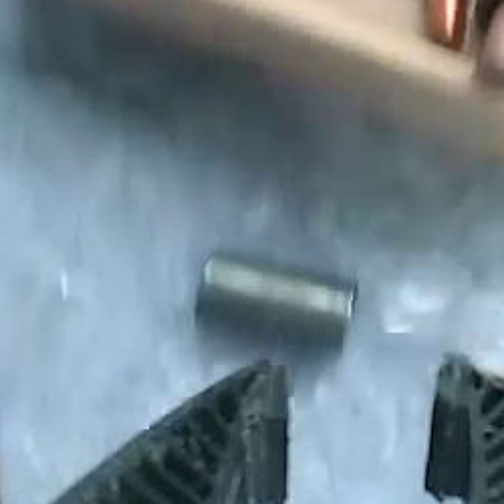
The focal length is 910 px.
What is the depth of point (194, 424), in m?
0.110
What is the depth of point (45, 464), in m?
0.207
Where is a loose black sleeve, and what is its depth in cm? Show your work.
Location: (279, 301)
Endpoints: (198, 285), (350, 323)
Size in pixels = √((350 − 198)² + (323 − 285)²) = 157 px
True size ≈ 3.5 cm
Depth = focal length × true size / size in pixels = 910 × 3.5 / 157 = 20.3 cm
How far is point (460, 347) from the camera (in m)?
0.214
